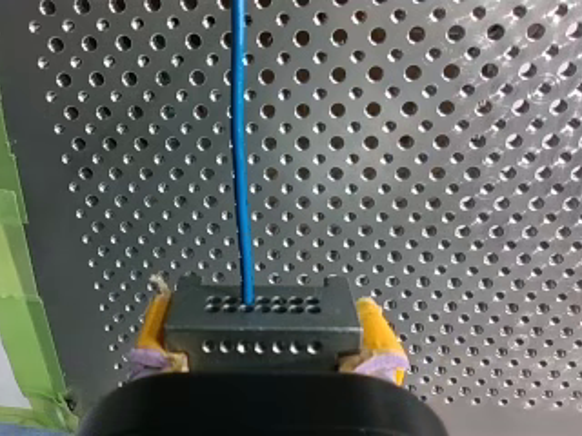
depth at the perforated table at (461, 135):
32 centimeters
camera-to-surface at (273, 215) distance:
36 centimeters
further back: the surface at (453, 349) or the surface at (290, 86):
the surface at (453, 349)
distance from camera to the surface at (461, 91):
31 centimeters
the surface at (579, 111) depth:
31 centimeters
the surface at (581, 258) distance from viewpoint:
36 centimeters
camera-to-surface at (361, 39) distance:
30 centimeters
